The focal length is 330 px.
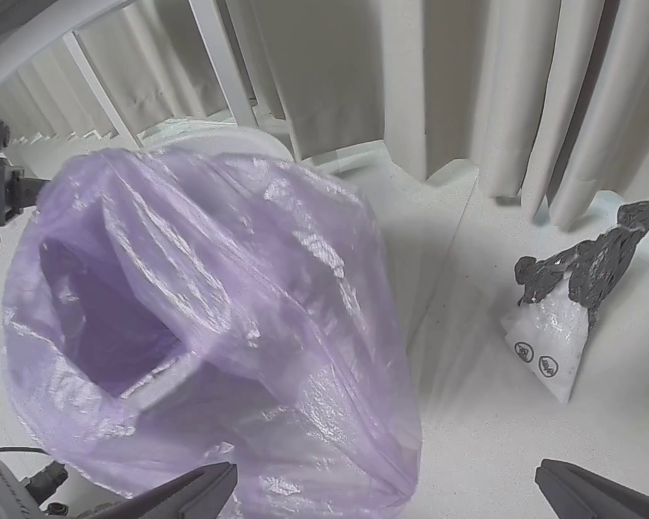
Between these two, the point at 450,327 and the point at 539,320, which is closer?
the point at 539,320

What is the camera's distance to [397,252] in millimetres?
435

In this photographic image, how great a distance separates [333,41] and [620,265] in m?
0.466

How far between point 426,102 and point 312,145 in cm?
23.4

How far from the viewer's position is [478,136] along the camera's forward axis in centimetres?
45.0

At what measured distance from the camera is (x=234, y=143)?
0.242 m

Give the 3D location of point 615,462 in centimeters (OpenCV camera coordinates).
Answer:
(29.2, 20.2, 20.5)

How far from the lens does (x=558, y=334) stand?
25.4cm

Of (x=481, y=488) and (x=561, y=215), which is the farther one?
(x=561, y=215)

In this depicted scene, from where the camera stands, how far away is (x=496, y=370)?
0.305 metres

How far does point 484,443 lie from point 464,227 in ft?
0.958

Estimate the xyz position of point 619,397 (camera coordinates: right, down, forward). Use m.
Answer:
(0.321, 0.144, 0.243)

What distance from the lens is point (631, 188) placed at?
354 mm

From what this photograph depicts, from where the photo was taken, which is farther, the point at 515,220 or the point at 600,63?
the point at 515,220

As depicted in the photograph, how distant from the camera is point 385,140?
1.763 feet

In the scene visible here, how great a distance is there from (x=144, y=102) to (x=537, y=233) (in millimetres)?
963

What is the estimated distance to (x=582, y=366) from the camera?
0.912 feet

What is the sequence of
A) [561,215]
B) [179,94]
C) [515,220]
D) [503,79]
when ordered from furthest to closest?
[179,94]
[515,220]
[561,215]
[503,79]

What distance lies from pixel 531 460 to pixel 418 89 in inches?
17.55

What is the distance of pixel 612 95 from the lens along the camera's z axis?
0.766ft

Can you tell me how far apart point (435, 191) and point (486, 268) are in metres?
0.163

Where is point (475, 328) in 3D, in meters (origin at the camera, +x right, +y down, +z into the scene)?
(0.173, 0.077, 0.341)

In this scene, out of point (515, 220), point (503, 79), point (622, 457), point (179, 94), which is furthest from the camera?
point (179, 94)
